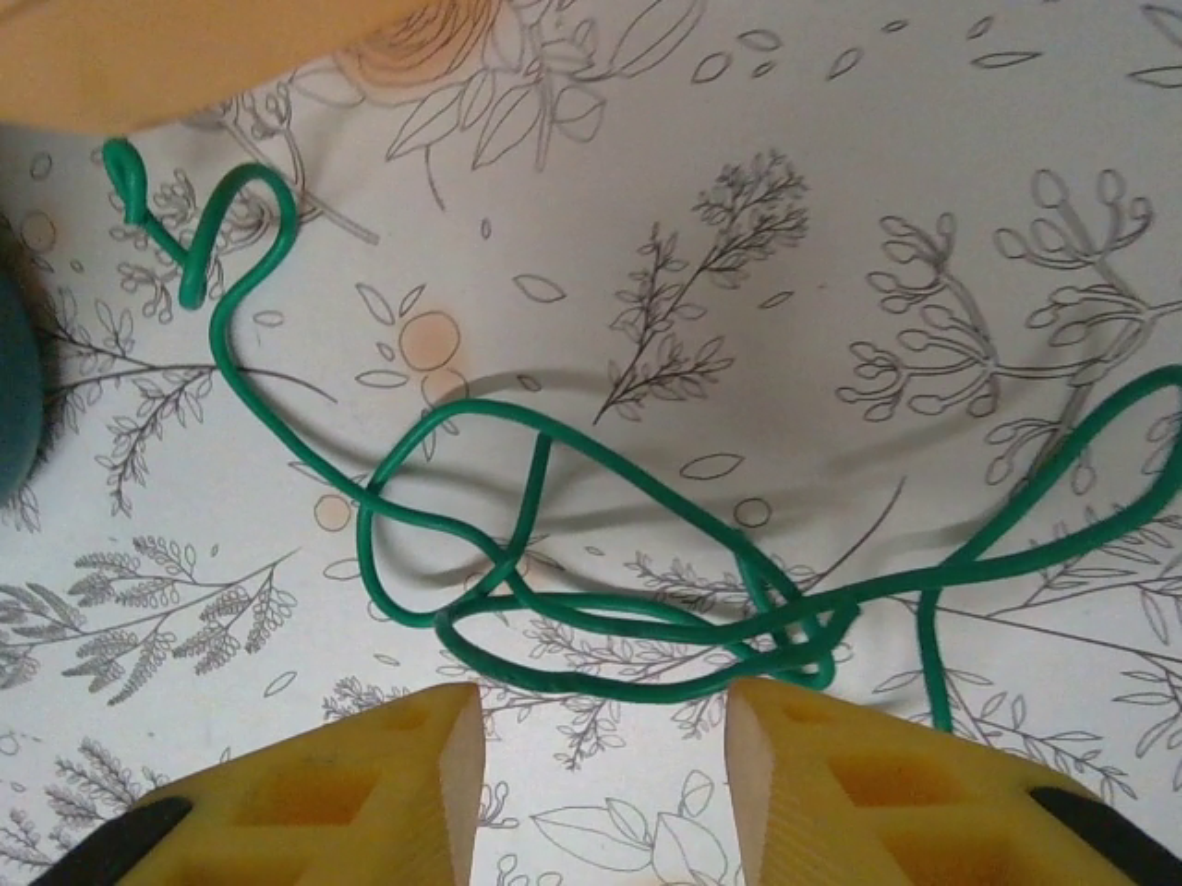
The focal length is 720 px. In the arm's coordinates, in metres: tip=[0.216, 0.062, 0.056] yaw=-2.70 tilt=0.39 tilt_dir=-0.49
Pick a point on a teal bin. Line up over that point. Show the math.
Teal bin: pixel (19, 342)
Where the gripper would land: (657, 601)
Error right in the picture ≈ -0.131 m
Error up in the picture ≈ 0.051 m
Picture right, in the arm's axes = (cos(yaw), sin(yaw)) = (cos(-2.70), sin(-2.70)) = (-0.904, -0.427)
Picture up, in the arm's axes = (-sin(yaw), cos(yaw)) = (0.427, -0.904)
Move = error right · picture right + error up · picture up = -0.131 · (-0.904, -0.427) + 0.051 · (0.427, -0.904) = (0.140, 0.010) m
New position = tip + move = (0.216, 0.062) + (0.140, 0.010) = (0.356, 0.072) m
Length of the move = √(0.140² + 0.010²) = 0.140 m
Lined up before moving (within 0.02 m)? 0.140 ≥ 0.02, so no
